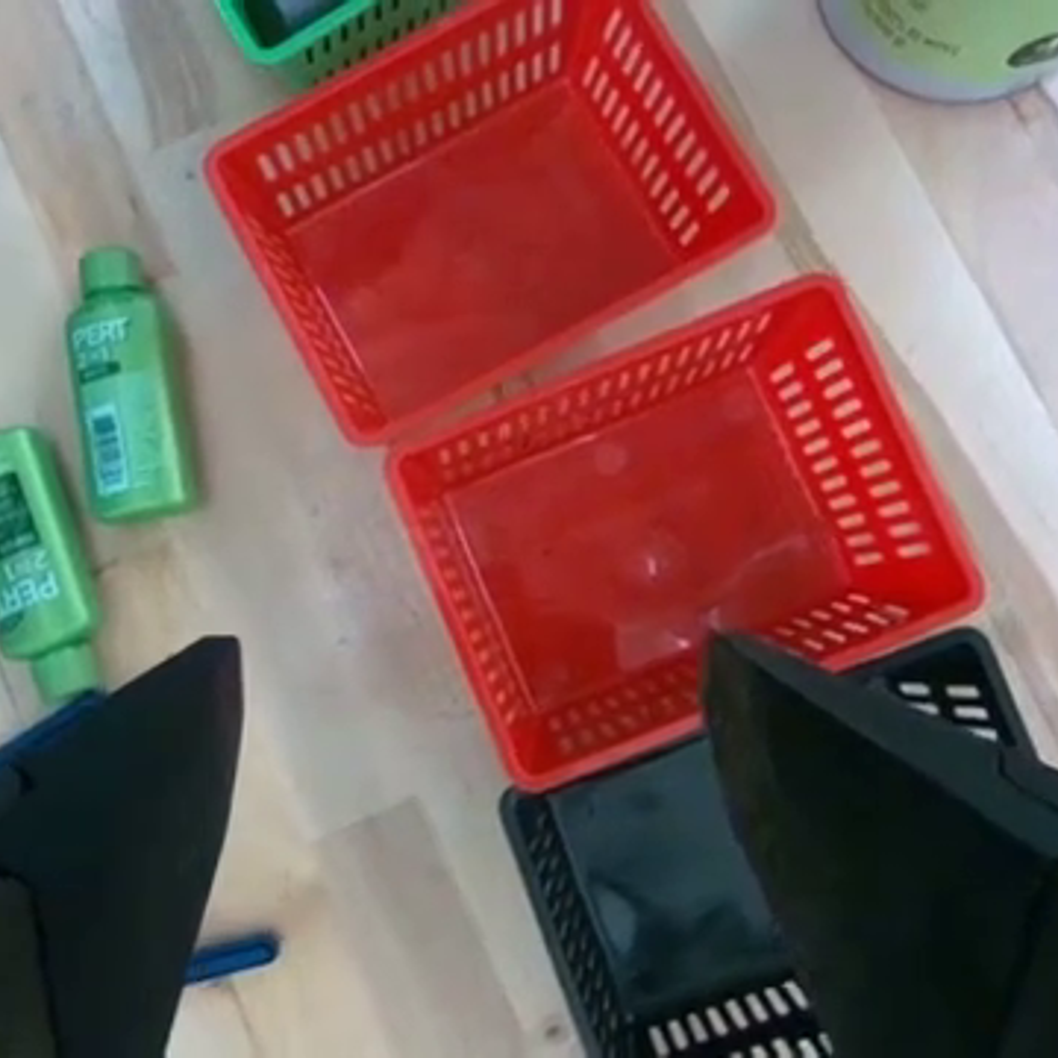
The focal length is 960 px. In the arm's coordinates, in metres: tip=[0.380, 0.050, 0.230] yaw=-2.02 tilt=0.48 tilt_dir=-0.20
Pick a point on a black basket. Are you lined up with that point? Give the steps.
Black basket: at (674, 965)
Where the gripper would land: (516, 649)
Gap right in the image ≈ 0.053 m
Gap up in the image ≈ -0.109 m
Image right, in the arm's axes = (cos(yaw), sin(yaw)) = (cos(-2.02), sin(-2.02)) = (-0.434, -0.901)
Image up, in the arm's axes = (-sin(yaw), cos(yaw)) = (0.901, -0.434)
Move = gap right * image right + gap up * image up = 0.053 * (-0.434, -0.901) + (-0.109) * (0.901, -0.434) = (-0.121, 0.000) m
New position = tip + move = (0.380, 0.050) + (-0.121, 0.000) = (0.259, 0.050) m
Distance to move = sqrt((-0.121)^2 + 0.000^2) = 0.121 m
Lined up (within 0.02 m)? 0.121 >= 0.02, so no
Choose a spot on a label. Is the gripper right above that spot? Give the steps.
Label: at (13, 562)
Where the gripper would land: (516, 649)
Gap right in the image ≈ -0.174 m
Gap up in the image ≈ 0.028 m
Image right, in the arm's axes = (cos(yaw), sin(yaw)) = (cos(-2.02), sin(-2.02)) = (-0.434, -0.901)
Image up, in the arm's axes = (-sin(yaw), cos(yaw)) = (0.901, -0.434)
Move = gap right * image right + gap up * image up = -0.174 * (-0.434, -0.901) + 0.028 * (0.901, -0.434) = (0.101, 0.145) m
New position = tip + move = (0.380, 0.050) + (0.101, 0.145) = (0.481, 0.195) m
Distance to move = sqrt(0.101^2 + 0.145^2) = 0.177 m
Lined up (within 0.02 m)? 0.177 >= 0.02, so no
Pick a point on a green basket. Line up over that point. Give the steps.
Green basket: at (327, 54)
Where the gripper would land: (516, 649)
Gap right in the image ≈ -0.062 m
Gap up in the image ≈ 0.200 m
Image right, in the arm's axes = (cos(yaw), sin(yaw)) = (cos(-2.02), sin(-2.02)) = (-0.434, -0.901)
Image up, in the arm's axes = (-sin(yaw), cos(yaw)) = (0.901, -0.434)
Move = gap right * image right + gap up * image up = -0.062 * (-0.434, -0.901) + 0.200 * (0.901, -0.434) = (0.207, -0.031) m
New position = tip + move = (0.380, 0.050) + (0.207, -0.031) = (0.587, 0.019) m
Distance to move = sqrt(0.207^2 + (-0.031)^2) = 0.209 m
Already lined up (within 0.02 m)? 0.209 >= 0.02, so no
